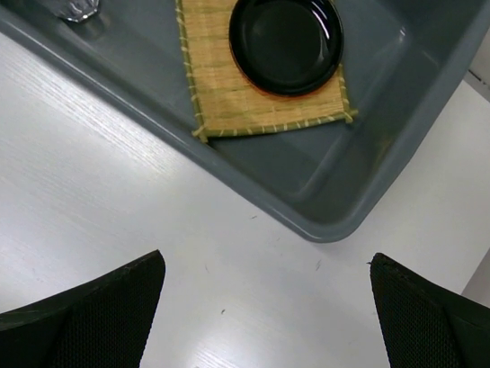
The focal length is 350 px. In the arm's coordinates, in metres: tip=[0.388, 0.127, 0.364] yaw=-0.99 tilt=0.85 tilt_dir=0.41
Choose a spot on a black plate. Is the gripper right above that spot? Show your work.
Black plate: at (285, 40)
Where the gripper would land: (230, 216)
Gap right in the picture ≈ 0.072 m
Gap up in the picture ≈ 0.237 m
Picture right, in the arm's axes = (cos(yaw), sin(yaw)) = (cos(-0.99), sin(-0.99)) = (0.549, -0.836)
Picture up, in the arm's axes = (-sin(yaw), cos(yaw)) = (0.836, 0.549)
Move = gap right × picture right + gap up × picture up = 0.072 × (0.549, -0.836) + 0.237 × (0.836, 0.549) = (0.238, 0.070) m
Goal = tip + move = (0.388, 0.127) + (0.238, 0.070) = (0.626, 0.197) m
Length of the move = √(0.238² + 0.070²) = 0.248 m
Lined up (within 0.02 m)? 0.248 ≥ 0.02, so no
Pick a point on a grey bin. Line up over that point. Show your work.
Grey bin: at (319, 177)
Where the gripper would land: (230, 216)
Gap right in the picture ≈ 0.125 m
Gap up in the picture ≈ 0.056 m
Picture right, in the arm's axes = (cos(yaw), sin(yaw)) = (cos(-0.99), sin(-0.99)) = (0.549, -0.836)
Picture up, in the arm's axes = (-sin(yaw), cos(yaw)) = (0.836, 0.549)
Move = gap right × picture right + gap up × picture up = 0.125 × (0.549, -0.836) + 0.056 × (0.836, 0.549) = (0.115, -0.074) m
Goal = tip + move = (0.388, 0.127) + (0.115, -0.074) = (0.503, 0.053) m
Length of the move = √(0.115² + (-0.074)²) = 0.137 m
Already lined up (within 0.02 m)? 0.137 ≥ 0.02, so no
